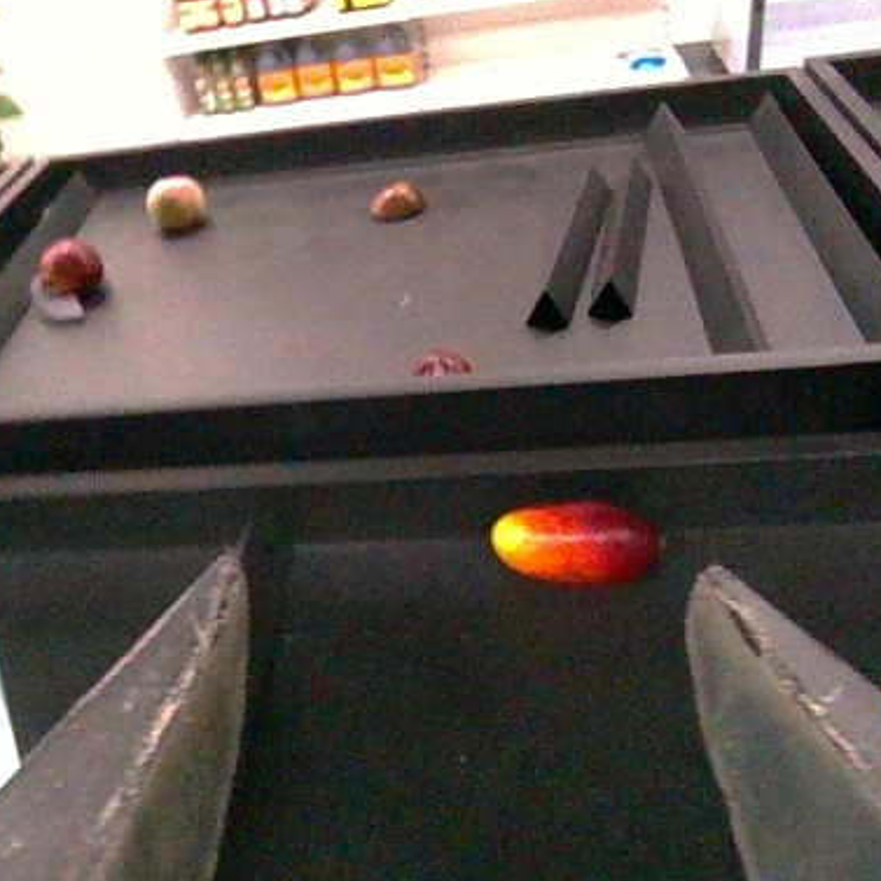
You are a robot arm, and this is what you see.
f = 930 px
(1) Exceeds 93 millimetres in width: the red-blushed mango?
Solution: No
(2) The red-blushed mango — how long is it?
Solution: 126 millimetres
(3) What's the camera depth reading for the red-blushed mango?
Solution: 685 millimetres
